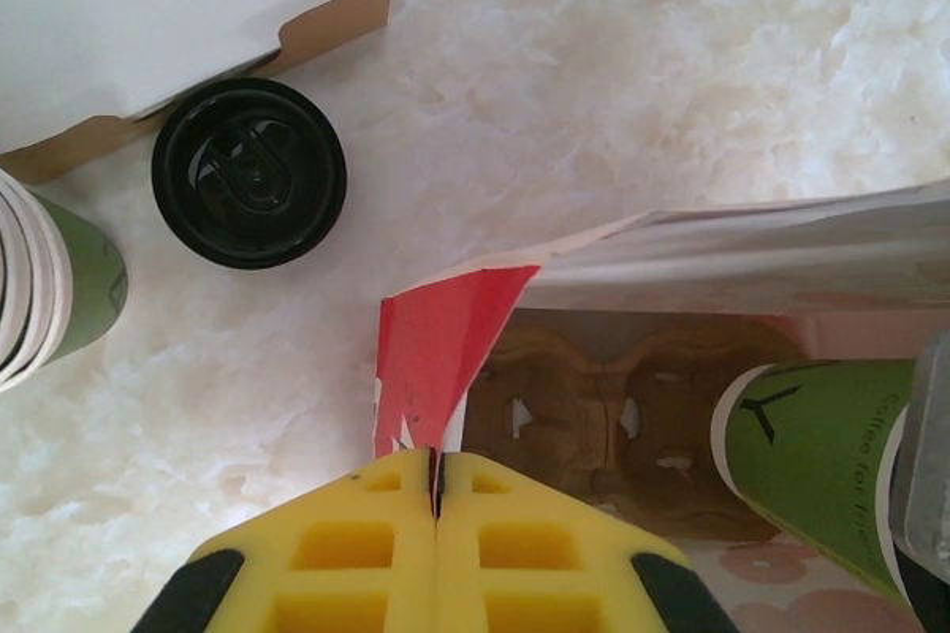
* **end effector lateral offset to the black lid at (247, 162):** 9.4 centimeters left
* **fingertip-to-cardboard box at (342, 19) distance:** 26.5 centimeters
* **tool tip to the black lid at (247, 162) along axis:** 22.6 centimeters
